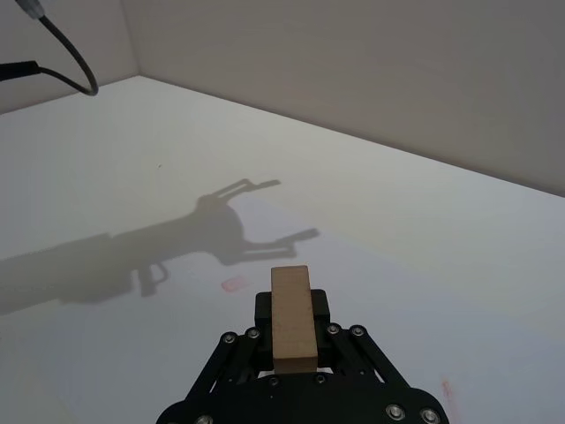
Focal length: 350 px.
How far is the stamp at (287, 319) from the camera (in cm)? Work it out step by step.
Actual size ≈ 1.8 cm
Endpoints: (271, 320), (313, 318)
Apparent size = √((313 − 271)² + (320 − 318)²) = 42 px
Depth = focal length × actual size / apparent size = 350 × 1.8 / 42 = 15.0 cm
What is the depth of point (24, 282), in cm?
26.4
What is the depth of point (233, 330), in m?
0.23
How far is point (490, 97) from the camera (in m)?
0.34
